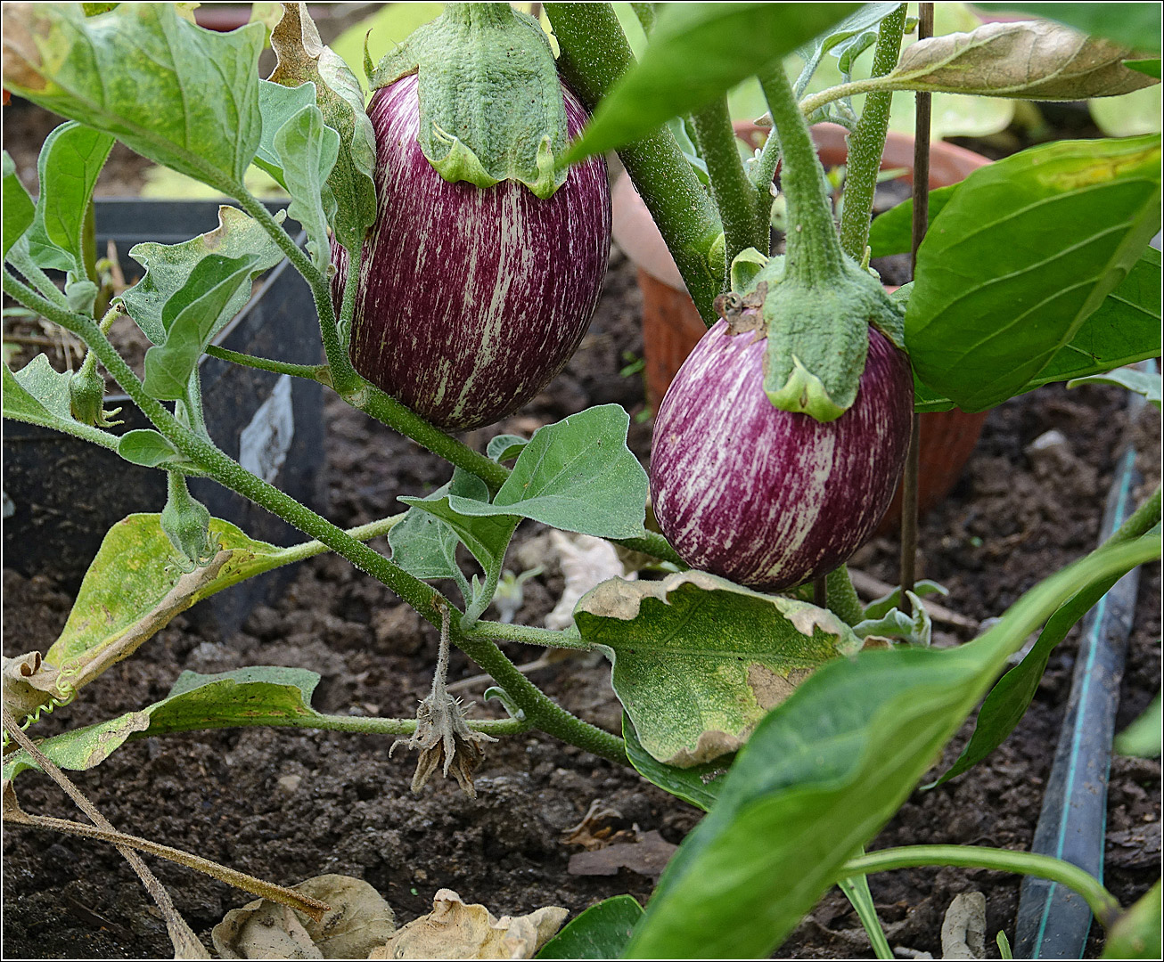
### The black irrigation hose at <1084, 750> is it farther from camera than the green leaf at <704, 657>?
Yes

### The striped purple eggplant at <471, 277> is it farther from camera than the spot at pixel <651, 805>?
No

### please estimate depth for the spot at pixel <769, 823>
Looks like 47 cm.

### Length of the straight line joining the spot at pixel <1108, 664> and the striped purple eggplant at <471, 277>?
I get 48 cm.

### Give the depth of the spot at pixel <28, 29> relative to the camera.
I'd say 52 cm.

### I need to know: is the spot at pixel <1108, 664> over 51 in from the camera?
No

